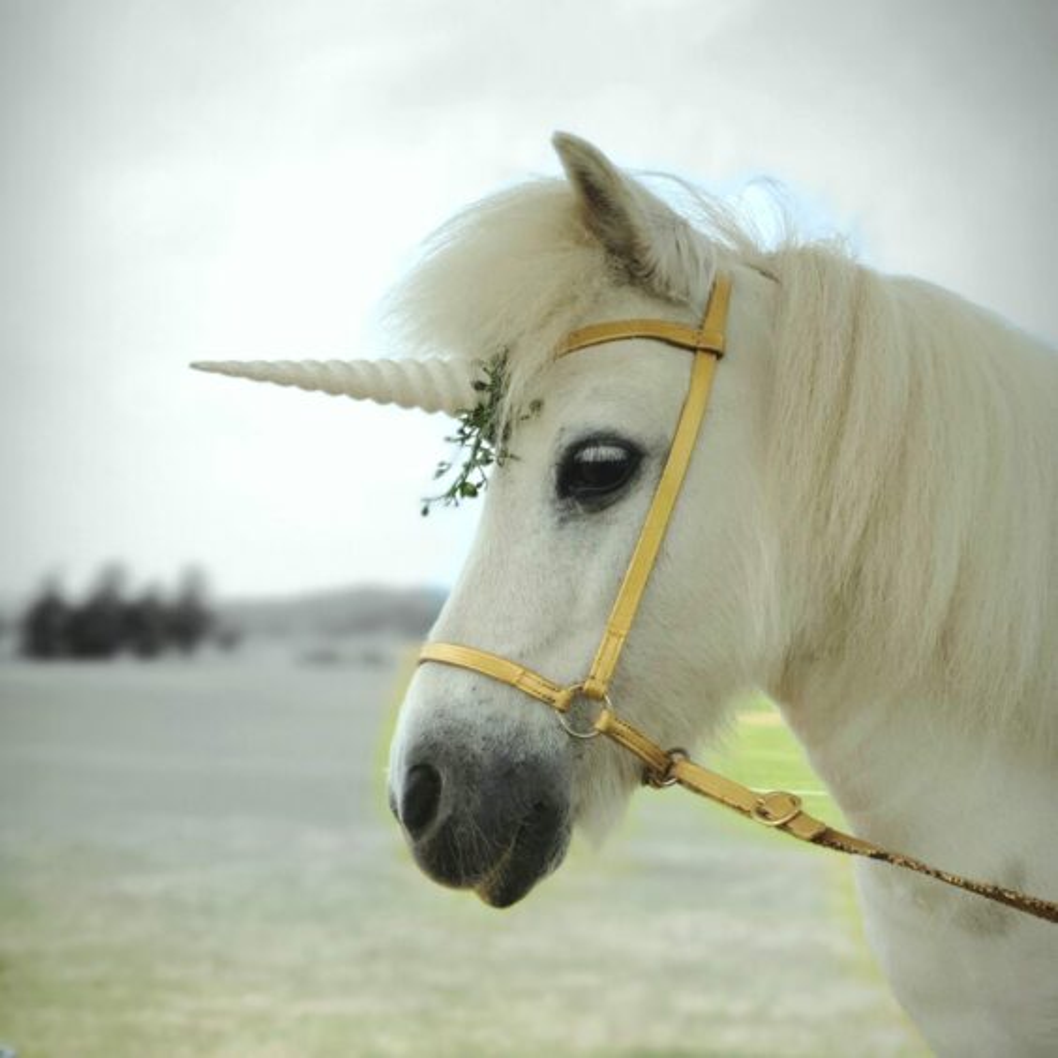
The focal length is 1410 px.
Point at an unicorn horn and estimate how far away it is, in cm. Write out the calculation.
Pixel: (364, 379)
Edge pixels: (192, 364), (477, 394)
Size in pixels = √((477 − 192)² + (394 − 364)²) = 287 px
Physical size ≈ 19.0 cm
Depth = focal length × physical size ÷ size in pixels = 1410 × 19.0 ÷ 287 = 93.3 cm
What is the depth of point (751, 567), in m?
0.855
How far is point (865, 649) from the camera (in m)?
0.859
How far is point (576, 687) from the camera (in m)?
0.822
